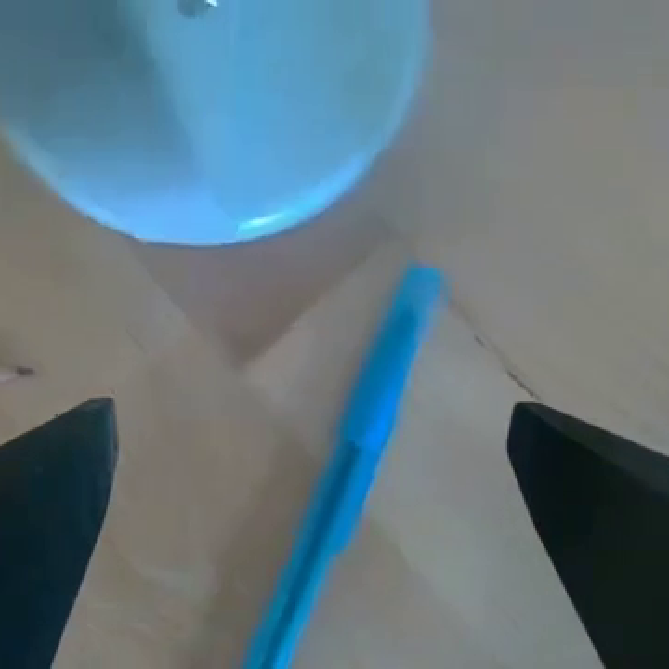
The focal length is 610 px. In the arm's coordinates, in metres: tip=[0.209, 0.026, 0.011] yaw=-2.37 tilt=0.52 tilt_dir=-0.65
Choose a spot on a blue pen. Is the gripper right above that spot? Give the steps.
Blue pen: at (344, 458)
Going straight down, the gripper lands at: (323, 432)
Error right in the picture ≈ 0.005 m
Error up in the picture ≈ -0.006 m
Picture right, in the arm's axes = (cos(yaw), sin(yaw)) = (cos(-2.37), sin(-2.37)) = (-0.717, -0.697)
Picture up, in the arm's axes = (-sin(yaw), cos(yaw)) = (0.697, -0.717)
Move = error right × picture right + error up × picture up = 0.005 × (-0.717, -0.697) + (-0.006) × (0.697, -0.717) = (-0.008, 0.001) m
Target = tip + move = (0.209, 0.026) + (-0.008, 0.001) = (0.201, 0.027) m
Length of the move = √((-0.008)² + 0.001²) = 0.008 m
Lined up (within 0.02 m)? 0.008 < 0.02, so yes
